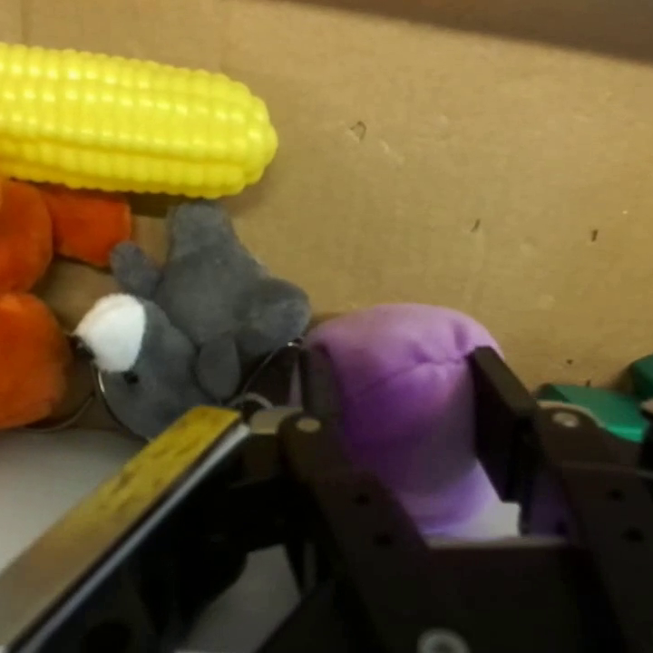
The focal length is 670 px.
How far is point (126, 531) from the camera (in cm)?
9.4
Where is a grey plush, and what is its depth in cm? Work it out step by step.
Location: (234, 309)
Edges: (115, 249), (239, 386)
Apparent size = √((239 - 115)² + (386 - 249)²) = 185 px
Physical size ≈ 5.1 cm
Distance = focal length · physical size / apparent size = 670 · 5.1 / 185 = 18.5 cm
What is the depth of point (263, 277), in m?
0.18
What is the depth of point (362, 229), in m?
0.21
